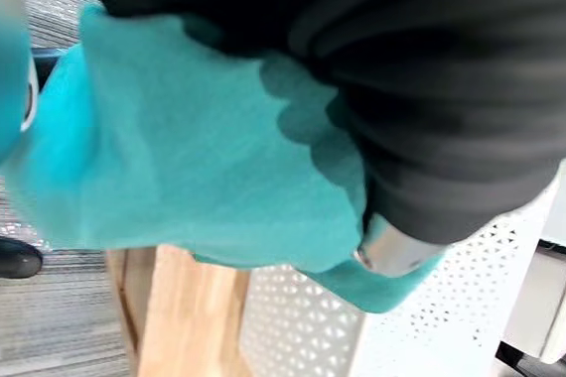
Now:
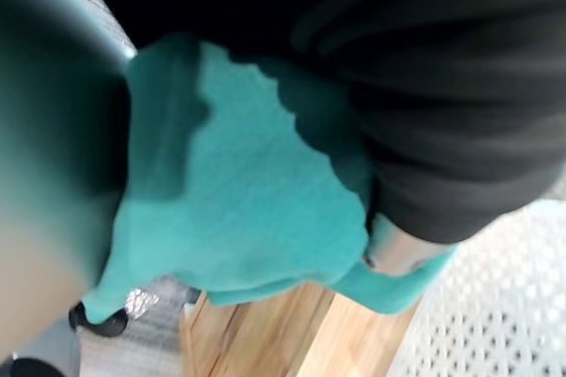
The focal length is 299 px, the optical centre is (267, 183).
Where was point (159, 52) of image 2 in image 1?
moved
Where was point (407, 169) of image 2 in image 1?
on the gripper
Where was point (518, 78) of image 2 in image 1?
on the gripper
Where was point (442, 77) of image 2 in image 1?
on the gripper
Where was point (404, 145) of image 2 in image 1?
on the gripper
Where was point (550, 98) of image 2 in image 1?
on the gripper
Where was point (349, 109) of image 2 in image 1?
on the gripper
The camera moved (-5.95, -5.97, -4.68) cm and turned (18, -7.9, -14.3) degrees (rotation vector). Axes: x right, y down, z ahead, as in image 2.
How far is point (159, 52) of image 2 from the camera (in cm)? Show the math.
Same point in image 1: it moved, so can't triangulate
Depth ≈ 6.0 cm
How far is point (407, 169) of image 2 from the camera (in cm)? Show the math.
Same point in image 1: it moves with the camera, so can't triangulate
Depth ≈ 6.0 cm
